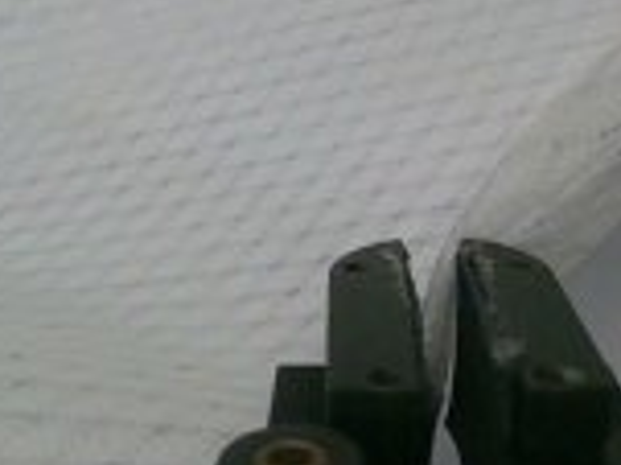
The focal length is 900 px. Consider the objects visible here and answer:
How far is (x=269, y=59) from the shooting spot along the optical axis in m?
0.17

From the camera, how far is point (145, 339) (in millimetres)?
152

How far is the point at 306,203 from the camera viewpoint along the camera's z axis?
0.504ft

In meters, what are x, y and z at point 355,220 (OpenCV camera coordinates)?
(0.008, -0.002, 0.147)

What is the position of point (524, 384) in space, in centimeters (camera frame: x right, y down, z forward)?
(1.8, 1.3, 7.2)

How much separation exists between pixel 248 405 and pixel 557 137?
0.06 meters

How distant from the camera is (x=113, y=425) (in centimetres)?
13.2

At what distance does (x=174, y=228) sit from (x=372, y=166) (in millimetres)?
36

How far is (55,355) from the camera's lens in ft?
0.50

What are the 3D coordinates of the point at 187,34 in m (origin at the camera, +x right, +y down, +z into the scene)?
(-0.024, -0.038, 0.181)

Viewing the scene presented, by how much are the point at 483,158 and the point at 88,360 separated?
73mm

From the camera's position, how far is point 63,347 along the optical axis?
153 millimetres

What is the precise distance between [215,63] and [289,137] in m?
0.03

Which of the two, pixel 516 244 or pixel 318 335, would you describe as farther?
pixel 318 335

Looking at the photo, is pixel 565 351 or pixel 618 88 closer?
pixel 565 351

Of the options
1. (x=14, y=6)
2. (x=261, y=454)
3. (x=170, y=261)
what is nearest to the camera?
(x=261, y=454)

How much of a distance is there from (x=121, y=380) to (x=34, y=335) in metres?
0.02

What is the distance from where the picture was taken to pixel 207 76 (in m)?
0.17

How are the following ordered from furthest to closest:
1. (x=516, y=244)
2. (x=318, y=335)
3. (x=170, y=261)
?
1. (x=170, y=261)
2. (x=318, y=335)
3. (x=516, y=244)

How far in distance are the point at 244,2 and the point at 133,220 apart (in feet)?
0.16

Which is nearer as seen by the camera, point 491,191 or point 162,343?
point 491,191

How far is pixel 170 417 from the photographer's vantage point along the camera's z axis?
0.429 ft

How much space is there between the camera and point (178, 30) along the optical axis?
182 mm
